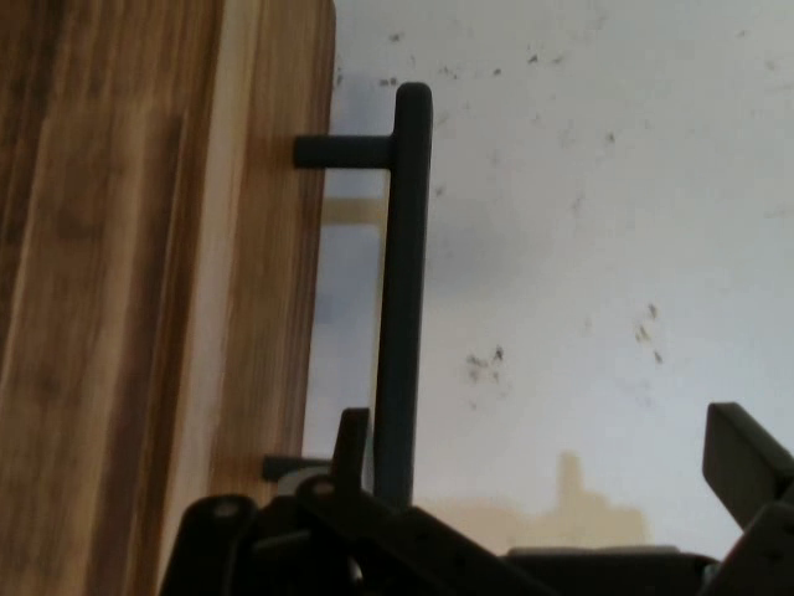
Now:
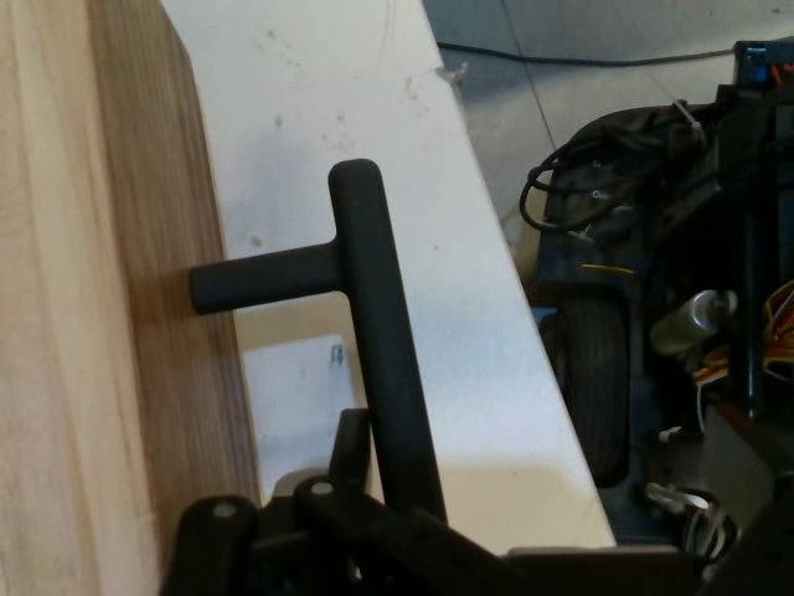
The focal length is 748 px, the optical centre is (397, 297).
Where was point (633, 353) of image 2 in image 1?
out of view
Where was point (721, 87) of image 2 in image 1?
out of view
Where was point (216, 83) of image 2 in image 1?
out of view
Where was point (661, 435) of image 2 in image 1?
out of view
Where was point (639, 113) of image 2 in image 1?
out of view
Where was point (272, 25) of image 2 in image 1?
out of view
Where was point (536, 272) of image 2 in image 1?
out of view
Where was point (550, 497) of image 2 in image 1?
out of view
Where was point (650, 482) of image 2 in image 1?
out of view
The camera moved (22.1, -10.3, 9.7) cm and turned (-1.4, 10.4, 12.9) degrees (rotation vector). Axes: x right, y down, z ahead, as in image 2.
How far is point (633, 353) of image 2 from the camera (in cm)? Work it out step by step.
In image 1: out of view, so can't triangulate
Depth by eye ≈ 66.9 cm
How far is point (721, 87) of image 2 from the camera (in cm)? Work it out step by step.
In image 1: out of view, so can't triangulate
Depth by eye ≈ 62.0 cm
